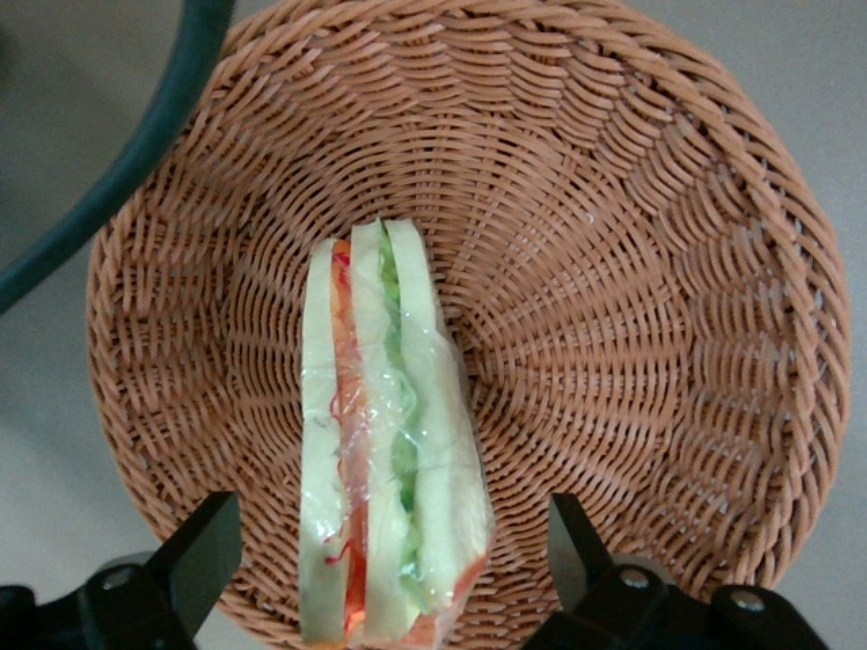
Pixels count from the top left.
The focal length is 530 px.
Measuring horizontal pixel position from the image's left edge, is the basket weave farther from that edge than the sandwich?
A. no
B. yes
B.
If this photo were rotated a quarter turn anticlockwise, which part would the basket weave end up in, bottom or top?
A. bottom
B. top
B.
